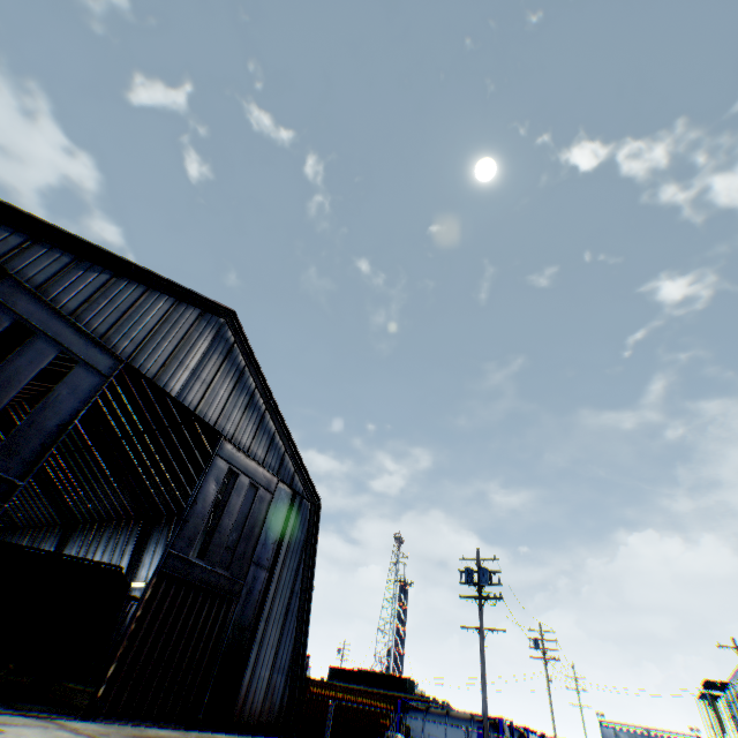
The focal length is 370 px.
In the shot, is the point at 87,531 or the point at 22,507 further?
the point at 22,507

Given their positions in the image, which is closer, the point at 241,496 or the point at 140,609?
the point at 140,609

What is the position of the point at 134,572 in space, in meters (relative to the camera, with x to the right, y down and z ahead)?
(-18.63, 16.16, 29.30)

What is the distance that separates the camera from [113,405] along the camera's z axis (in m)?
28.1

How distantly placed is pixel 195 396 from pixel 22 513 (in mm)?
40681

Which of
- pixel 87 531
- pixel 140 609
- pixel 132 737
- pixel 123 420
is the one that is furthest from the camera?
pixel 87 531

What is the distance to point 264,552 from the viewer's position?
1938 cm

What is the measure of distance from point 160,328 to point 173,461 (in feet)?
48.6

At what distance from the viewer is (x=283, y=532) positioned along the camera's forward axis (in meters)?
20.6

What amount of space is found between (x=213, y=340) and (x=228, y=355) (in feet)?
3.81

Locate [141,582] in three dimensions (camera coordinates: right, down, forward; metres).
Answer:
(-17.15, 16.10, 27.78)

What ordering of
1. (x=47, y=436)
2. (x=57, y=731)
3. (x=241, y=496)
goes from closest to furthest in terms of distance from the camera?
(x=57, y=731) < (x=47, y=436) < (x=241, y=496)

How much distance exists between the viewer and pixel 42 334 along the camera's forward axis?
12914 mm

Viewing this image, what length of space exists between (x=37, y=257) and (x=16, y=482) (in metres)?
7.94

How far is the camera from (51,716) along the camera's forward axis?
35.4 feet

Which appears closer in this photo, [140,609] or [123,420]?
[140,609]

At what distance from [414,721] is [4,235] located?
111ft

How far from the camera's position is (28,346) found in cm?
1250

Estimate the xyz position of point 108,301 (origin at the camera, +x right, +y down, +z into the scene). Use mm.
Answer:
(-10824, -2808, 15359)

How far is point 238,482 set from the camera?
18.7 meters

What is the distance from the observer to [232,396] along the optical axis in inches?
784

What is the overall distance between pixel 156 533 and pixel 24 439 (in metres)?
22.5

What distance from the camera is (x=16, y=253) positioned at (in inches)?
510
